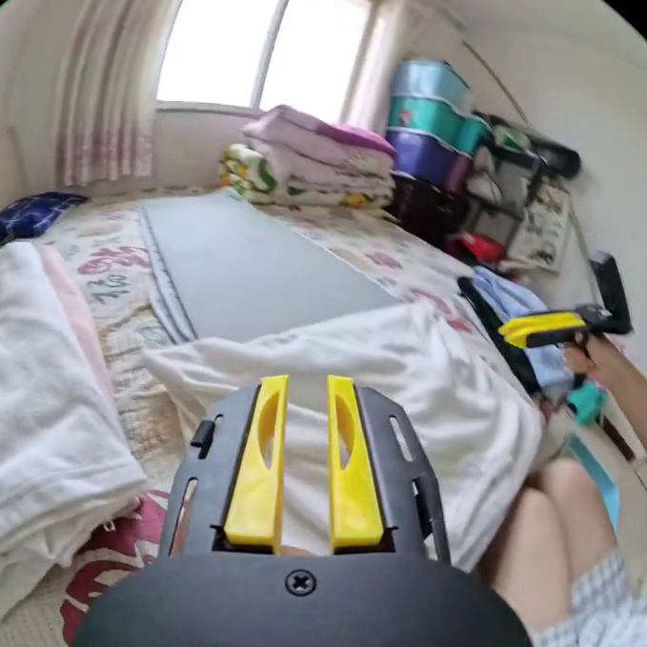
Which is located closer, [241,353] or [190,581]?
[190,581]

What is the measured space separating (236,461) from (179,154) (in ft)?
7.231

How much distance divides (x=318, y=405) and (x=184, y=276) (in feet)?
1.472

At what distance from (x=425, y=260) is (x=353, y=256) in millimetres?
469

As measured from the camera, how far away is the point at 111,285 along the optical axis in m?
0.529

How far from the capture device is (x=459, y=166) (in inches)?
79.41

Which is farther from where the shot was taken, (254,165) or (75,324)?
(254,165)

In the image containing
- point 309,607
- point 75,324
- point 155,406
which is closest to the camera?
point 309,607

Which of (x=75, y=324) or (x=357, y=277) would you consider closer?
(x=75, y=324)

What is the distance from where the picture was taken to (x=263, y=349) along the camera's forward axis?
1.301 ft

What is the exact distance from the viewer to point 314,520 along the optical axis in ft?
0.748

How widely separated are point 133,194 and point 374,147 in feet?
5.232

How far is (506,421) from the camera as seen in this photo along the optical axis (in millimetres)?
432

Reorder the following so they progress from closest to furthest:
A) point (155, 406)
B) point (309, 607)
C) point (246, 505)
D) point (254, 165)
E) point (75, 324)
point (309, 607) < point (246, 505) < point (75, 324) < point (155, 406) < point (254, 165)

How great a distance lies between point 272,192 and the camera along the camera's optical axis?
56.04 inches

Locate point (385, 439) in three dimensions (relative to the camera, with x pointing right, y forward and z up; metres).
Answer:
(0.022, 0.083, -0.038)

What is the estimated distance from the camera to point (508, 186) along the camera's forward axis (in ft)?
6.454

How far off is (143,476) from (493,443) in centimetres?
50.4

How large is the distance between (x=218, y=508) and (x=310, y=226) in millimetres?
1286

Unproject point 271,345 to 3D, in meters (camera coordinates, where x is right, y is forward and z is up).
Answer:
(-0.081, 0.411, -0.033)

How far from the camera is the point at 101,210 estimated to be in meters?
1.096

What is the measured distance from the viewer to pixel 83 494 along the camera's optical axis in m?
0.110

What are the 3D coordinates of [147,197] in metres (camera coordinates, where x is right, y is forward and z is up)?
(-1.083, 1.398, 0.850)
